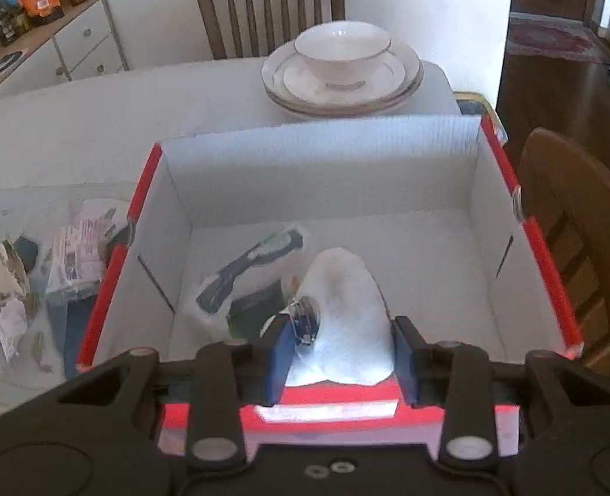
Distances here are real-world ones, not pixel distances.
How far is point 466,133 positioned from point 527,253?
13.0cm

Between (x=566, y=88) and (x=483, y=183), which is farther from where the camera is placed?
(x=566, y=88)

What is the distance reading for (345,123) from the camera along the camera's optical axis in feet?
1.099

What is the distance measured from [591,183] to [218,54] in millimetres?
1195

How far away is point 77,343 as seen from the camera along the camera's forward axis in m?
0.362

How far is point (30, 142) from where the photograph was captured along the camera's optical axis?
0.613m

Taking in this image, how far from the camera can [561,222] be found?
44.3cm

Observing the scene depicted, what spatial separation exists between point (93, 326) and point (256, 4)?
3.916ft

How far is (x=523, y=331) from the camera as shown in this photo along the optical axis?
0.855ft

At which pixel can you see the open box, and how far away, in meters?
[500, 160], 0.292 meters

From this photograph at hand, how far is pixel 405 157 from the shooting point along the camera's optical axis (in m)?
0.357

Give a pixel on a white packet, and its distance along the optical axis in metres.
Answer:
(345,321), 0.138 metres

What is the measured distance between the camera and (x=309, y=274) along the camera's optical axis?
6.05 inches

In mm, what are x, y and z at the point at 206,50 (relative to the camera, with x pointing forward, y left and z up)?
(1317, 341, 653)

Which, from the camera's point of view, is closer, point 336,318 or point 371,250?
point 336,318

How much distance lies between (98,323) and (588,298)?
46.8 cm

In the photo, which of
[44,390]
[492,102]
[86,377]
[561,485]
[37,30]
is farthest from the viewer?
[492,102]

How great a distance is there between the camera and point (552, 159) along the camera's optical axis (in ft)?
1.414

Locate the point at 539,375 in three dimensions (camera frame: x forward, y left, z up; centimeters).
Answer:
(7.5, -4.6, -2.6)
